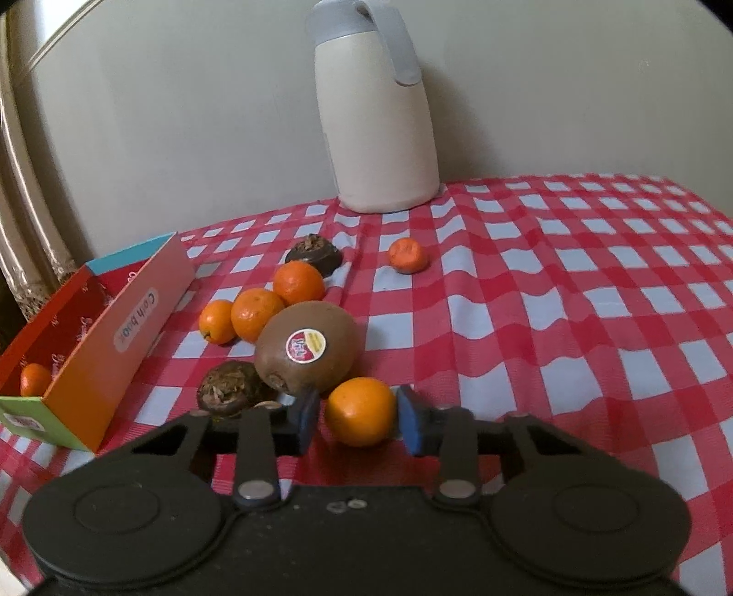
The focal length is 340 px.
the kiwi how wide
I need it in cm. Leave out the unit.
4.9
Which lies at the greater depth: the checked tablecloth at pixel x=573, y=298 or the kiwi?
checked tablecloth
What distance separates the white jug from the camera (cm)? Leave out the unit.
31.5
what depth is the dark brown fruit at
I need it in cm. Leave out the unit.
16.2
